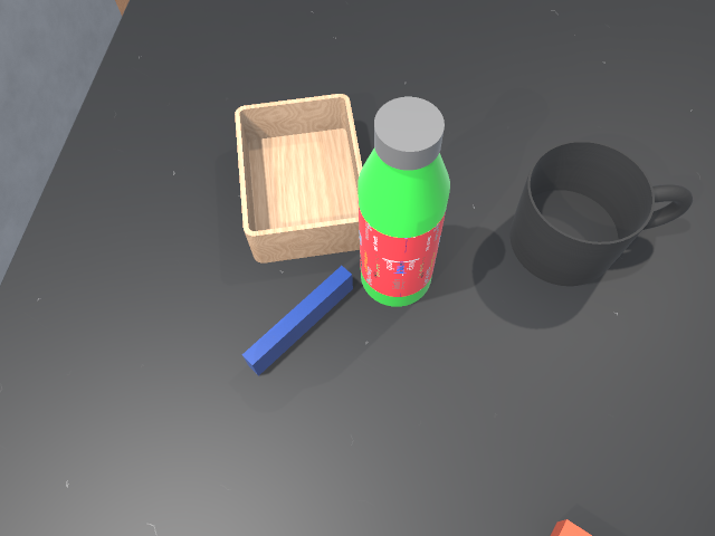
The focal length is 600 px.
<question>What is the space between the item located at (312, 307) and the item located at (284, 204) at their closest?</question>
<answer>20 mm</answer>
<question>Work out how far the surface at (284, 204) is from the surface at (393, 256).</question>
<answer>120 mm</answer>
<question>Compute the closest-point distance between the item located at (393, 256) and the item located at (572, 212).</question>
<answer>54 mm</answer>
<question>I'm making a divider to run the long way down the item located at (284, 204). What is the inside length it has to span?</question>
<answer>96 mm</answer>
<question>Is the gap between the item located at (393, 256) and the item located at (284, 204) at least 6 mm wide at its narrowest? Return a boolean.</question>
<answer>false</answer>
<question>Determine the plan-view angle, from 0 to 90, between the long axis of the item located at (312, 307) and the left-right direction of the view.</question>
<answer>45 deg</answer>
